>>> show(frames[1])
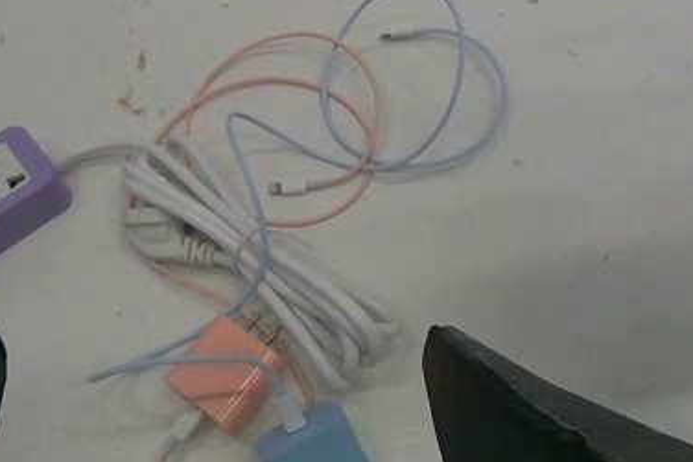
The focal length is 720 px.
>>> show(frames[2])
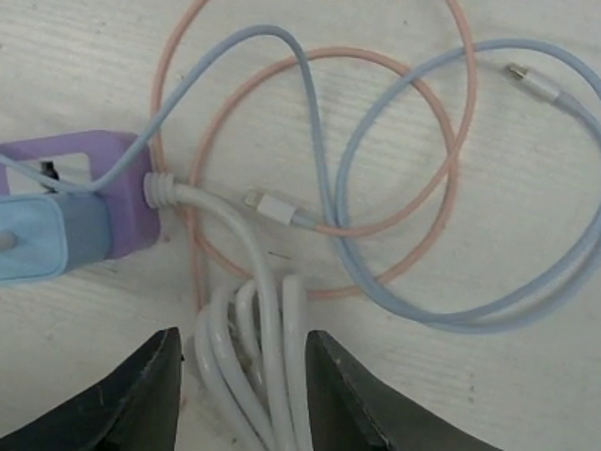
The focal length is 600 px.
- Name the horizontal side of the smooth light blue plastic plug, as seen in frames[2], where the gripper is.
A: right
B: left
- A
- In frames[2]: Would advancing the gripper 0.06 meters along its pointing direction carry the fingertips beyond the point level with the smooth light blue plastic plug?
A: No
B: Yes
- B
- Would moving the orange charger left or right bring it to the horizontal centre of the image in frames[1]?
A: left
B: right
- B
